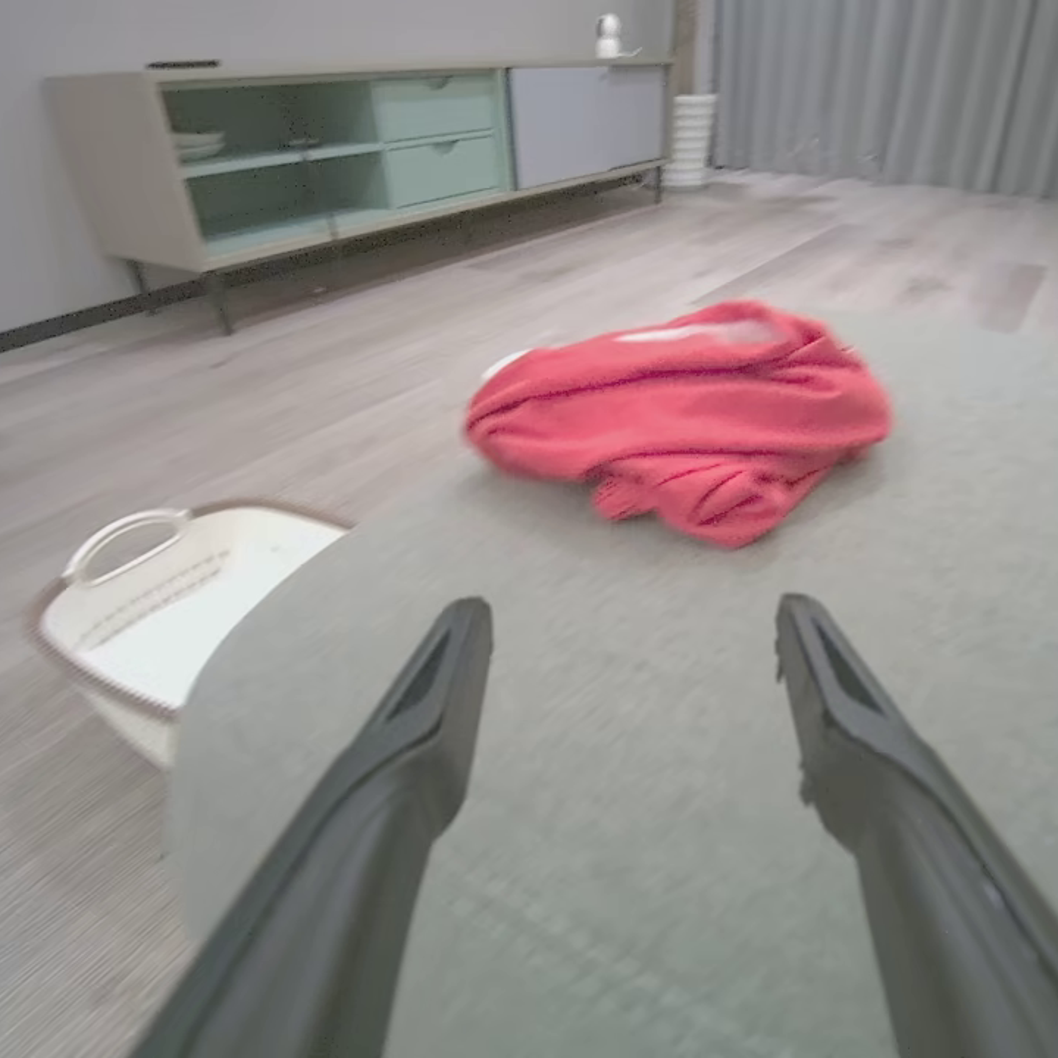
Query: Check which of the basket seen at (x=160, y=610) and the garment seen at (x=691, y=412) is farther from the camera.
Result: The basket is more distant.
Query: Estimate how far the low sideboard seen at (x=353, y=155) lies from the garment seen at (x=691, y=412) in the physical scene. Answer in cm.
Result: Estimated: 180.1 cm.
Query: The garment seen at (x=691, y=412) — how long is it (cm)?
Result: 14.3 cm end to end.
